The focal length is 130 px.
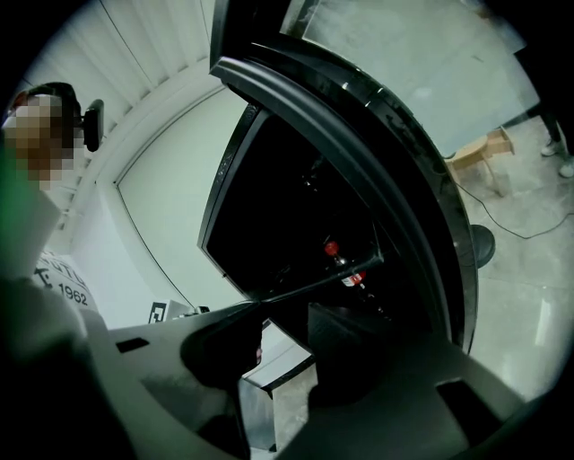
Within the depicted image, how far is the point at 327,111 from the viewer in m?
0.04

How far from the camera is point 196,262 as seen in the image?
0.89 m

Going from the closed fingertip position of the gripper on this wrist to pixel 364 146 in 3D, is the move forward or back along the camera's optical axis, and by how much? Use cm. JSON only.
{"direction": "back", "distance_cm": 6.2}

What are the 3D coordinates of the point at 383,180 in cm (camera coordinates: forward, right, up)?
(4.6, 3.8, 2.0)

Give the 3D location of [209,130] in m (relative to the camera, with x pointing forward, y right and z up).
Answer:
(0.949, -0.696, 0.891)

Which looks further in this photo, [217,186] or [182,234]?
[182,234]

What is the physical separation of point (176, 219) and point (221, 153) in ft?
2.10

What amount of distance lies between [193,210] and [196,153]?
19.87 inches

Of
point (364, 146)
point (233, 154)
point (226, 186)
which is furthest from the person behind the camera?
point (226, 186)

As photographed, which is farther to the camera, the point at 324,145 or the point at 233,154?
the point at 233,154

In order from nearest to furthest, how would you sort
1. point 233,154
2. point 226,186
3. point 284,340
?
1. point 233,154
2. point 226,186
3. point 284,340

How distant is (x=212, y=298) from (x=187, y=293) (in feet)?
0.69

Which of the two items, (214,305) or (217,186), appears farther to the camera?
(214,305)

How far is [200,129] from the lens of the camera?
0.94 metres

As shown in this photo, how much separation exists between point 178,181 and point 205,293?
3.020 ft

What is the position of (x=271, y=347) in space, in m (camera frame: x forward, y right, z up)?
(0.820, -0.119, -0.868)

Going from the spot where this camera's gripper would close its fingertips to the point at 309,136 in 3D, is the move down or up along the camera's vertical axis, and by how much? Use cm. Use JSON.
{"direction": "up", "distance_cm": 9.5}

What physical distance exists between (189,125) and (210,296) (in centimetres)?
154.5

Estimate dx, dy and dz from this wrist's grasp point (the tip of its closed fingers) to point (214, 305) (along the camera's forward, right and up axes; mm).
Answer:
(775, -545, -521)

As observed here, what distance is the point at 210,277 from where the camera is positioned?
0.89 meters

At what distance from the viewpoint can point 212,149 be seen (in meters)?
0.94

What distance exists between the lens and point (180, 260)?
0.87m

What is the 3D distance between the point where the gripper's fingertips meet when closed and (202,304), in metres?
1.13

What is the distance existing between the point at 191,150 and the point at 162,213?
583mm

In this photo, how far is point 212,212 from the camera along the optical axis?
215 millimetres

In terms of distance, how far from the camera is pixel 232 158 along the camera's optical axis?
0.15 meters

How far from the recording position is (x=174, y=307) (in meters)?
0.14
